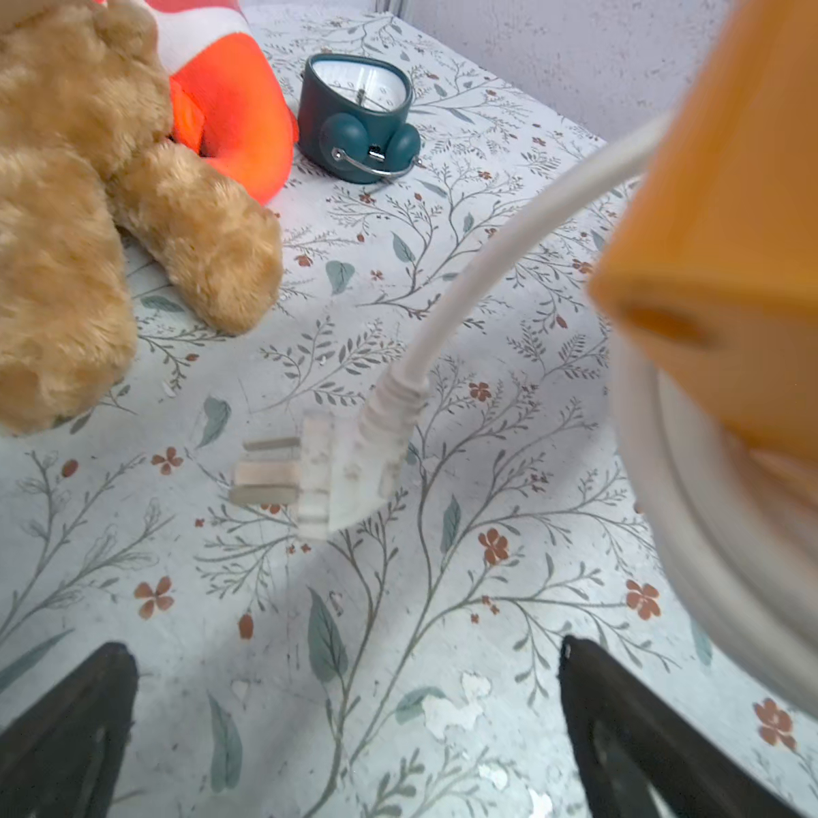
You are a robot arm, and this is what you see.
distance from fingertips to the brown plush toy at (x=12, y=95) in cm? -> 22.4cm
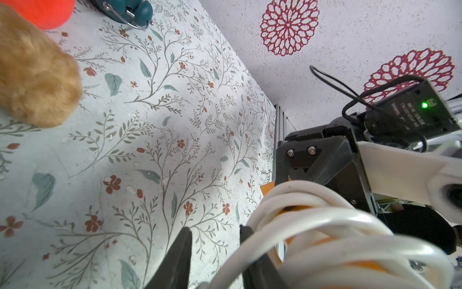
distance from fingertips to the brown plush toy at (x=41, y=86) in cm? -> 15.8cm
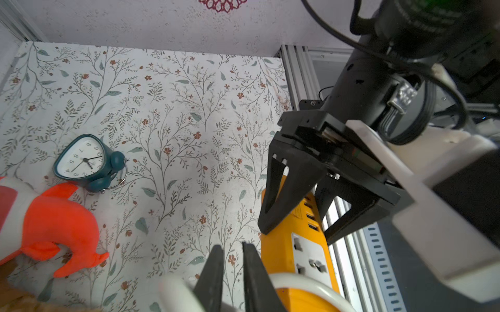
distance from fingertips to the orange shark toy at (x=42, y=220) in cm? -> 33.2cm
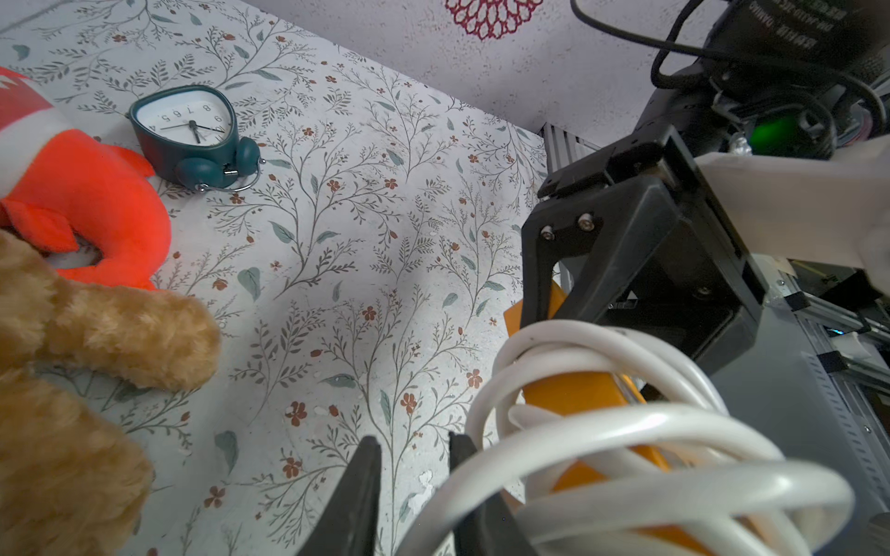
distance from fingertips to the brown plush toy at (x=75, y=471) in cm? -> 19.3cm
